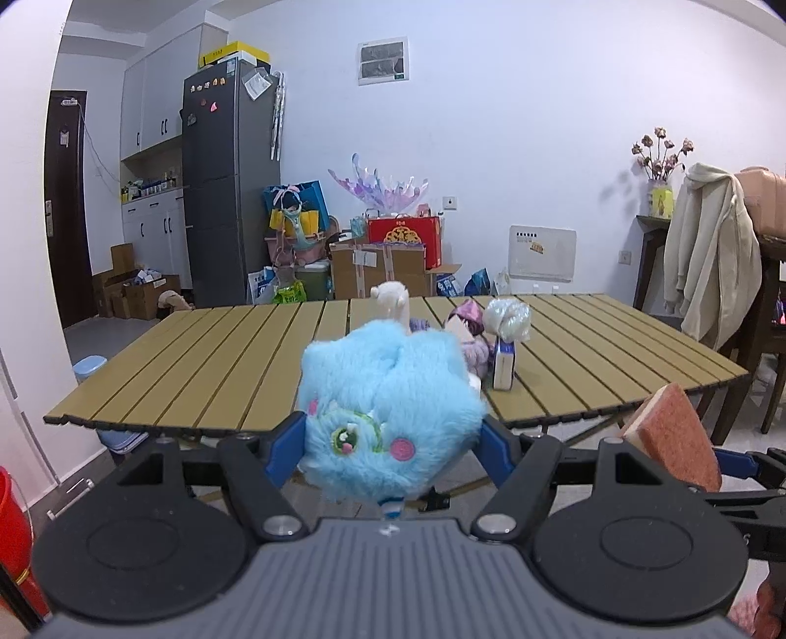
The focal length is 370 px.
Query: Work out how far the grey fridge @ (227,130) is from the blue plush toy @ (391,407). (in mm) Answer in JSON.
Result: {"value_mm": 2491}
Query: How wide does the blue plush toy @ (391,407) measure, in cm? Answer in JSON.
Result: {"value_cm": 7.1}
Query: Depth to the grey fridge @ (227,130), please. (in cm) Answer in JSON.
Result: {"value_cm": 196.4}
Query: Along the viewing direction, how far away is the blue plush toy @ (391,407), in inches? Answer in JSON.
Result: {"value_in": 5.4}
